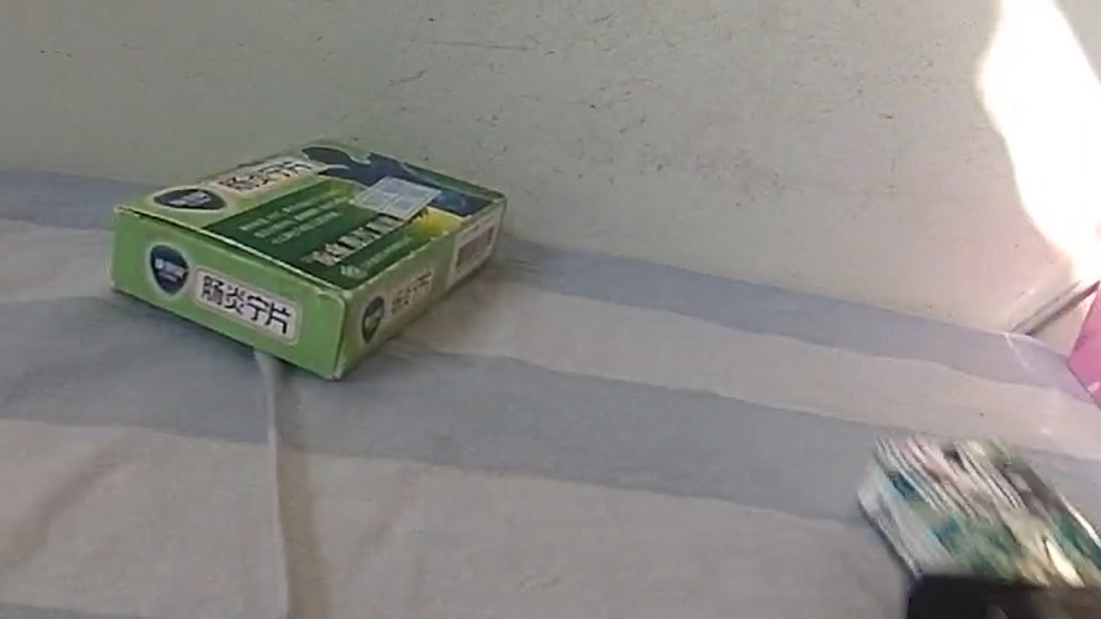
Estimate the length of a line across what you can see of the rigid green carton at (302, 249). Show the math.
Actual size ≈ 9.8 cm
Edge pixels: (141, 198), (447, 295)
Size in pixels = √((447 - 141)² + (295 - 198)²) = 321 px
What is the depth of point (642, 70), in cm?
35.7
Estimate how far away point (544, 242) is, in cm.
38.0
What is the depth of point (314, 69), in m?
0.34
